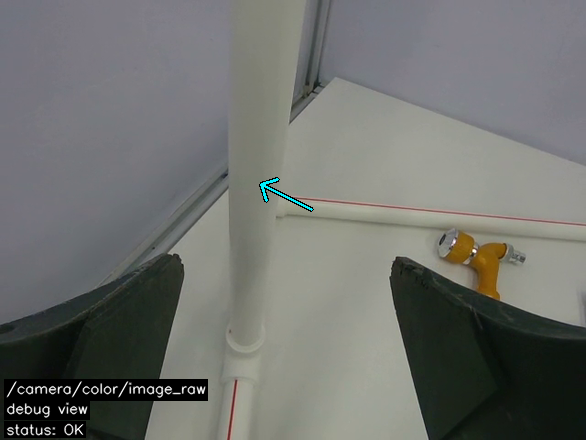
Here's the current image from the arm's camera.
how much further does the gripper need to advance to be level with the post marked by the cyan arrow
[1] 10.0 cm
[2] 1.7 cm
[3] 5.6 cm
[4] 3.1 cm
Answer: 3
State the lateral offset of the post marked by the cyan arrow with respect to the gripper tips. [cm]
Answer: Left by 1.3 cm
